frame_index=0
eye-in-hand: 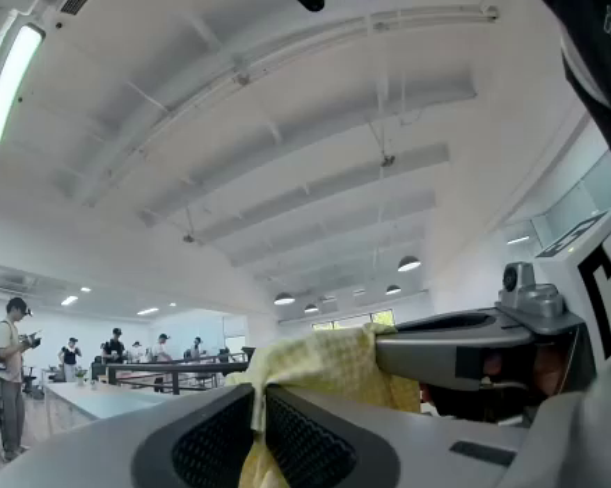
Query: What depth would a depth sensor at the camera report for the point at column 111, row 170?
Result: about 6.5 ft
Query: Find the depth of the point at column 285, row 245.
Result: about 18.0 ft
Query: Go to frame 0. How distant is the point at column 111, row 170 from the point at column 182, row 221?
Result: about 6.5 ft
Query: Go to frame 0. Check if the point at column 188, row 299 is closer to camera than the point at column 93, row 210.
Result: no
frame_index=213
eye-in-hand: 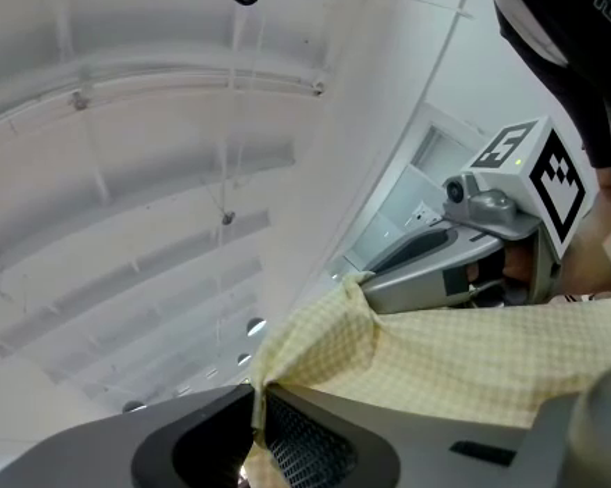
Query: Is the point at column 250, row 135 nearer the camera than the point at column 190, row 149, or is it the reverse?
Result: the point at column 190, row 149
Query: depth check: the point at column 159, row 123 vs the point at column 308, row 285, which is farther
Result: the point at column 308, row 285
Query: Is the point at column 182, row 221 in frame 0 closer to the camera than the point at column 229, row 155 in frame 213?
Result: no
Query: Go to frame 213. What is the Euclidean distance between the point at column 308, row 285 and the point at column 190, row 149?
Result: about 12.9 ft
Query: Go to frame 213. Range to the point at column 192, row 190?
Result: about 8.2 ft
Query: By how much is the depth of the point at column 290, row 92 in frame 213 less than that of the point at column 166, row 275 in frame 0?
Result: 3.3 ft
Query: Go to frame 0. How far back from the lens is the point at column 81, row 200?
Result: about 6.8 ft
